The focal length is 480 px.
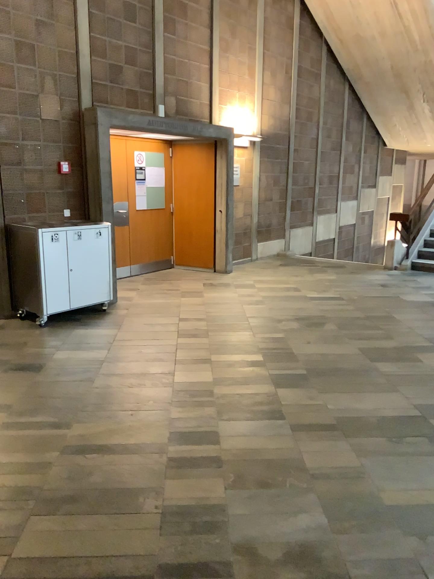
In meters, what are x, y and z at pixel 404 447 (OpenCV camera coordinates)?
(1.07, 0.92, 2.77)

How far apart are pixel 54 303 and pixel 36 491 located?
2.78 meters

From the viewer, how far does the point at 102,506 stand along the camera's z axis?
2.27 metres

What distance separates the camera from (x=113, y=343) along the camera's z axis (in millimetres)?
4418

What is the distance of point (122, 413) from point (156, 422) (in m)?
0.26

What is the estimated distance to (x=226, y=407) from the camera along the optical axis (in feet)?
10.7

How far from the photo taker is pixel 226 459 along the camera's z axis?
2645mm

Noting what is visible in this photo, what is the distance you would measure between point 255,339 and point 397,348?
1.30 meters

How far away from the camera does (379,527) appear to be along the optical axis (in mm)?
2145

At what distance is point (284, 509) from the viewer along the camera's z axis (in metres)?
2.25

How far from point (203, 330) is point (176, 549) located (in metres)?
2.87

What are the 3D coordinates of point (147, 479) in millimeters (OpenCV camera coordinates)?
(-364, 983, 2467)

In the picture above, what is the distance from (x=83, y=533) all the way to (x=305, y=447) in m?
1.29

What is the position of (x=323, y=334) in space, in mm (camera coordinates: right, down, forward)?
(1033, 460, 4715)

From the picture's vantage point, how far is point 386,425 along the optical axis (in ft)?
9.91

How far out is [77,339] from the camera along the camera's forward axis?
179 inches

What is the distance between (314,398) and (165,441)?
1151 millimetres

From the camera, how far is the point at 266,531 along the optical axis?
2.11m
